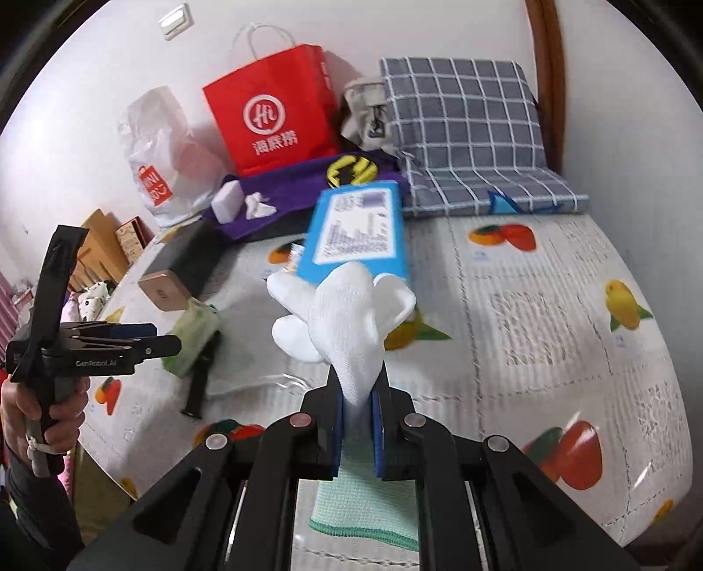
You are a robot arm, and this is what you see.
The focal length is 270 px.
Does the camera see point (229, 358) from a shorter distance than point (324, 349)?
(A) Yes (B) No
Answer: B
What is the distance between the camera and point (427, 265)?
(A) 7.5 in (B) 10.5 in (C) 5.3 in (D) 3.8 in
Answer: B
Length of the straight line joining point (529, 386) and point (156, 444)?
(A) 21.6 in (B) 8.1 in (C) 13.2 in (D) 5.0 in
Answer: C
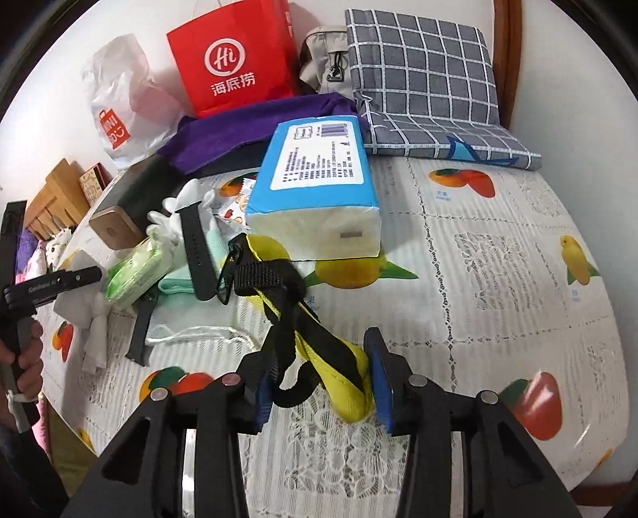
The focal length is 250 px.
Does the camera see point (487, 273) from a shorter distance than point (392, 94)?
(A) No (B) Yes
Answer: B
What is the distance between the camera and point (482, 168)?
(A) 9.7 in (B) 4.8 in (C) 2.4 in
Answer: A
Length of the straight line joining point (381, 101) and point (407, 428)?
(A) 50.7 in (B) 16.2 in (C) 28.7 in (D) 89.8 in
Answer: B
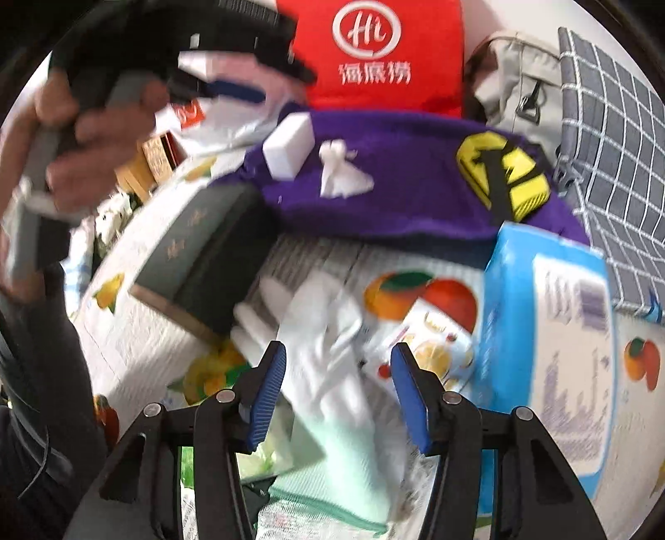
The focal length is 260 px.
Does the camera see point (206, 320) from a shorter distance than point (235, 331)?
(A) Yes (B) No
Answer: A
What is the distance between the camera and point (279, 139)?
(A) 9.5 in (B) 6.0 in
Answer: A
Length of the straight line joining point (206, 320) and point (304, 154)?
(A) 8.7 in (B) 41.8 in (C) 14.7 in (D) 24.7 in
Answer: A
